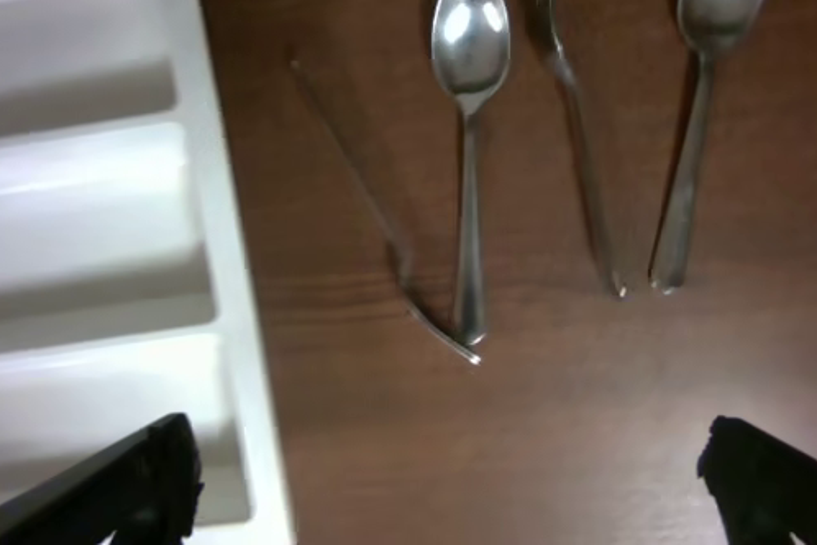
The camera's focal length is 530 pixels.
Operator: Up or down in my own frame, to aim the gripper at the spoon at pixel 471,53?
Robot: up
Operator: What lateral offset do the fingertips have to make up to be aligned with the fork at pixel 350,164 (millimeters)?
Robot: 57 millimeters to the left
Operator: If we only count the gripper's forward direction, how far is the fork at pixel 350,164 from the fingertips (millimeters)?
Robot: 215 millimeters
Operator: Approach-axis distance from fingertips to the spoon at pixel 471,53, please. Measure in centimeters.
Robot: 21.9 centimeters
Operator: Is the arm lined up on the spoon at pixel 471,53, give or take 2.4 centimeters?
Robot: no
